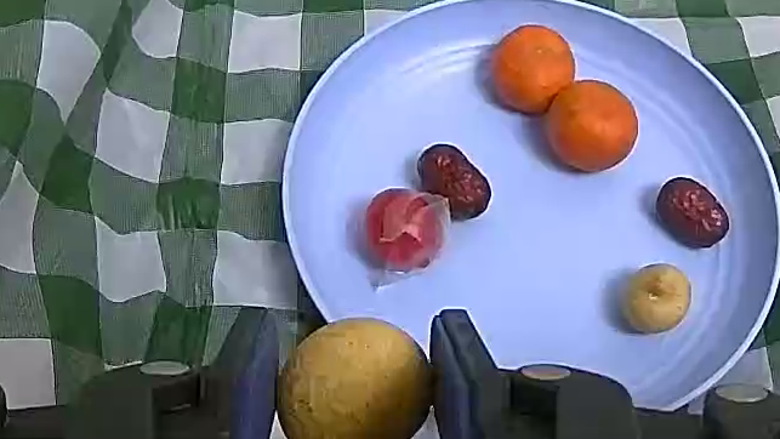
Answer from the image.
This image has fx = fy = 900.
<question>If a flash went off at the camera, which object would its light reach first, the red fruit located at [400, 218] or the yellow-green fruit located at [354, 388]?</question>
<answer>the yellow-green fruit</answer>
<question>A time-of-flight sensor at the camera times light round trips. Which gives the longer round trip: the yellow-green fruit located at [354, 388] or the small yellow fruit located at [658, 289]?</question>
<answer>the small yellow fruit</answer>
<question>Suppose the yellow-green fruit located at [354, 388] and the small yellow fruit located at [658, 289] swapped positions. From the camera's view, which side of the small yellow fruit located at [658, 289] would the yellow-green fruit located at [354, 388] sit on, left or right?</question>
<answer>right</answer>
<question>In the camera image, which one lacks the other on its right side: the small yellow fruit located at [658, 289] or the red fruit located at [400, 218]?</question>
<answer>the small yellow fruit</answer>
<question>Suppose the photo is turned upside down. Does the small yellow fruit located at [658, 289] end up nearer the bottom than the red fruit located at [400, 218]?</question>
<answer>no</answer>
